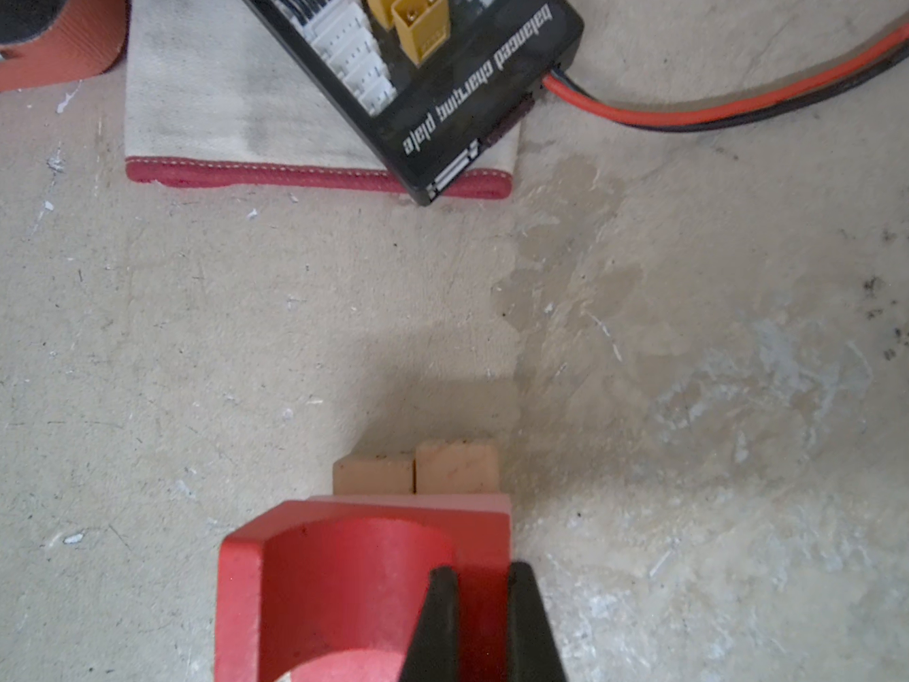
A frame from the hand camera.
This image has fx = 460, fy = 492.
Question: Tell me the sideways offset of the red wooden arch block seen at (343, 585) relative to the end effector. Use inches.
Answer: Left: 1.1 inches.

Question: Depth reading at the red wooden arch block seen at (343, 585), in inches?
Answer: 4.1 inches.

